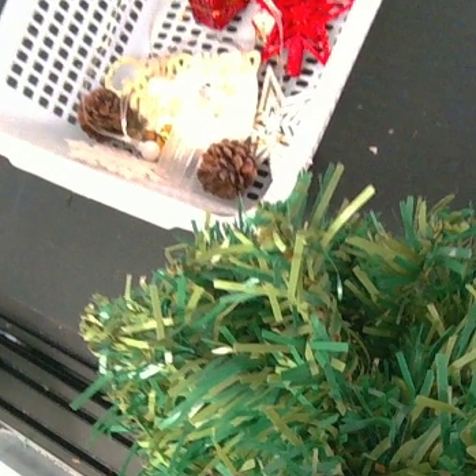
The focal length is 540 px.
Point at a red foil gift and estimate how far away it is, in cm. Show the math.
Pixel: (212, 14)
Edge pixels: (191, 8), (243, 8)
Span in pixels = 243 - 191 = 52 px
True span ≈ 4.1 cm
Distance from the camera = focal length × true span / span in pixels = 540 × 4.1 / 52 = 42.6 cm
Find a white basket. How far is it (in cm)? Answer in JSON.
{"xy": [57, 36], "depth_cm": 41.3}
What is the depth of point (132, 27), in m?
0.457
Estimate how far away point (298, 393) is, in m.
0.125
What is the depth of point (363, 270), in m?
0.146
